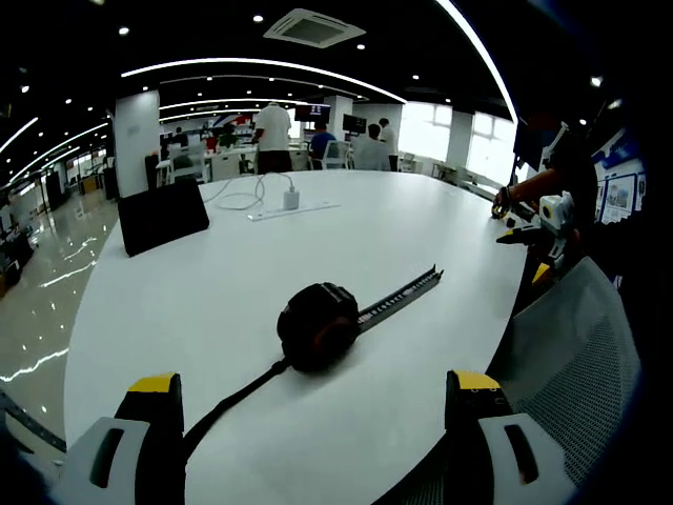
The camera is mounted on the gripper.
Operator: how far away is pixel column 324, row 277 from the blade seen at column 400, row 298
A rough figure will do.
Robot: Looks like 13 centimeters.
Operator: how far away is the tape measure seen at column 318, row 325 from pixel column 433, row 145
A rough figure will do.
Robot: Looks like 630 centimeters.
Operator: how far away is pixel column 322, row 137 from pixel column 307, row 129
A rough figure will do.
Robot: Looks like 78 centimeters.
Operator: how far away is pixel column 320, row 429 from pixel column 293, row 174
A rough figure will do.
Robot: Looks like 118 centimeters.
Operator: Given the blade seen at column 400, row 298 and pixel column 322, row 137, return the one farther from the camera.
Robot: That's pixel column 322, row 137.
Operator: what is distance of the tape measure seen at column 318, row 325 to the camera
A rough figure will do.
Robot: 20 centimeters, roughly.
